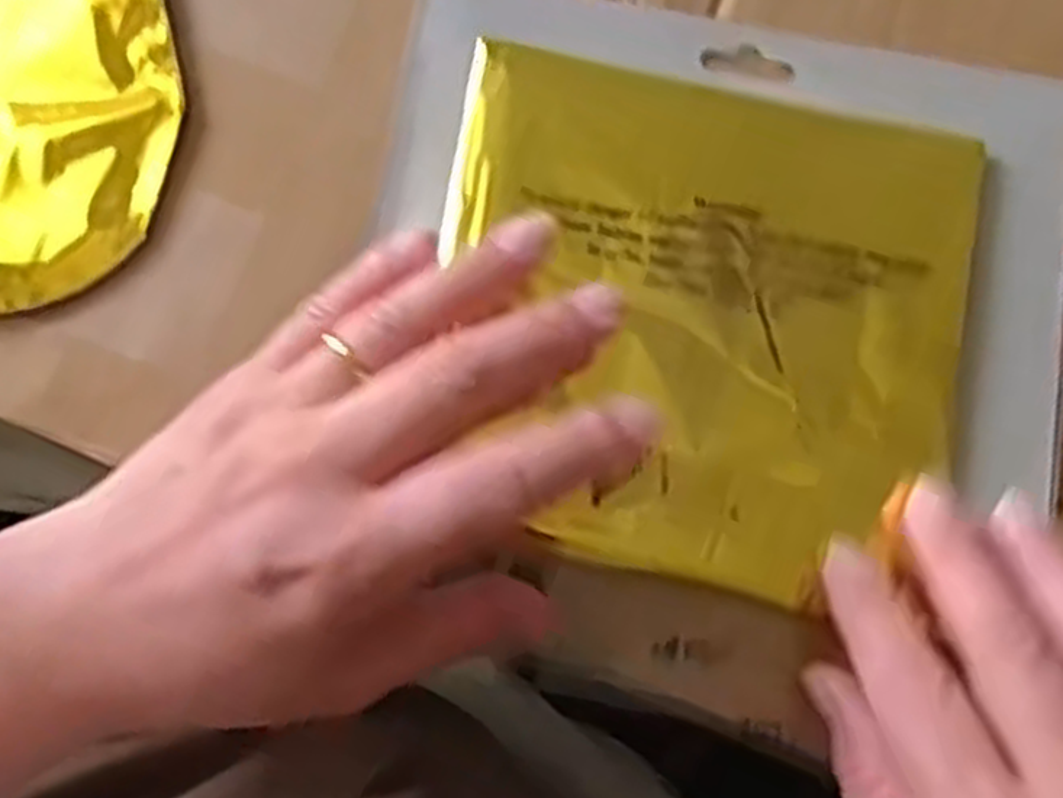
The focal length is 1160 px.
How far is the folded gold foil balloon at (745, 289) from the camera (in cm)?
32.0
